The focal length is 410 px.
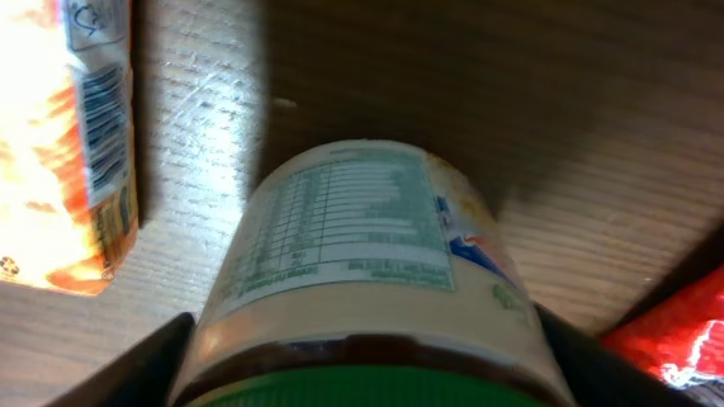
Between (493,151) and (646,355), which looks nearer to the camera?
(493,151)

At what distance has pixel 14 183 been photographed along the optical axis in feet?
0.250

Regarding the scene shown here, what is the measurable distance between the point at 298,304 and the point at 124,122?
0.197 feet

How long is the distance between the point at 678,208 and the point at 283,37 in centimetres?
11.1

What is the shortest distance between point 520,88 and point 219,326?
7.9 cm

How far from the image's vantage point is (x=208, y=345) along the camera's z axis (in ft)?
0.209

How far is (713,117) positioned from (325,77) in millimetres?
90

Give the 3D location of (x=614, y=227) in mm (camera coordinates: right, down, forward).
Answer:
(69, 7, 115)

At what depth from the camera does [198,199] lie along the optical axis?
0.363 ft

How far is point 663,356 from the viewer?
0.120m

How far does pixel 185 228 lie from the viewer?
4.57 inches

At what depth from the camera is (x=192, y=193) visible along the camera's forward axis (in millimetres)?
109

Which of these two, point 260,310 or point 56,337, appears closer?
point 260,310

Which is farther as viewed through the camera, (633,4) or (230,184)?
(230,184)

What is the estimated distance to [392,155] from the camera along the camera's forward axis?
0.090 metres

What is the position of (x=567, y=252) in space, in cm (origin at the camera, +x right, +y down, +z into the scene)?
(5.9, 1.4, 12.0)

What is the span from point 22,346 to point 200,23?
0.144m

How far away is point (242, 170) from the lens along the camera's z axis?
0.346ft

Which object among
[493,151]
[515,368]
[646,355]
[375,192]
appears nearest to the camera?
[515,368]

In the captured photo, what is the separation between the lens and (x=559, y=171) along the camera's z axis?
0.106 meters

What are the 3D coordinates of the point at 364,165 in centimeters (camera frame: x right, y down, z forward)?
(0.0, -0.8, 8.7)

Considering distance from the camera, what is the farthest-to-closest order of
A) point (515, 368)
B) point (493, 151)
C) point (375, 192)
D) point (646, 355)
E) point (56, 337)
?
point (56, 337)
point (646, 355)
point (493, 151)
point (375, 192)
point (515, 368)

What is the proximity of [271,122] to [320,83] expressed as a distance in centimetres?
1.5
